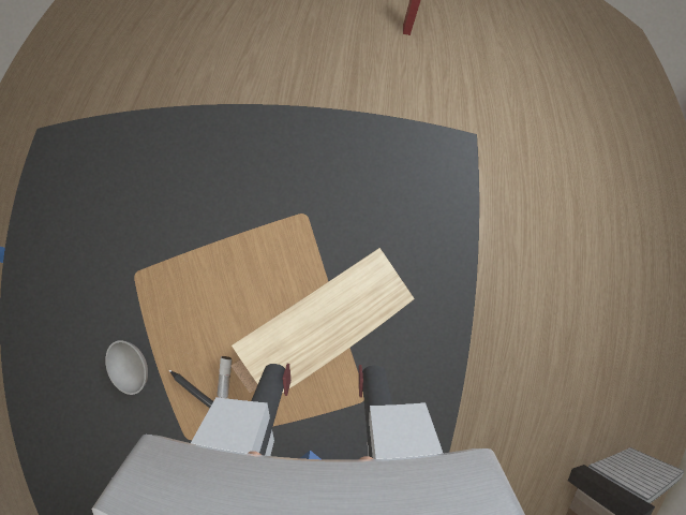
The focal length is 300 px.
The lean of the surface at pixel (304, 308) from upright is 80°.
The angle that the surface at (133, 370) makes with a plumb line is 89°.
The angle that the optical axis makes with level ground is 83°.
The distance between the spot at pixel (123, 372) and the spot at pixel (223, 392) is 8 inches.
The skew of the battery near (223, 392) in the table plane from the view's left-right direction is 81°.
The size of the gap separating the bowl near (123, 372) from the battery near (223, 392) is 5 inches.
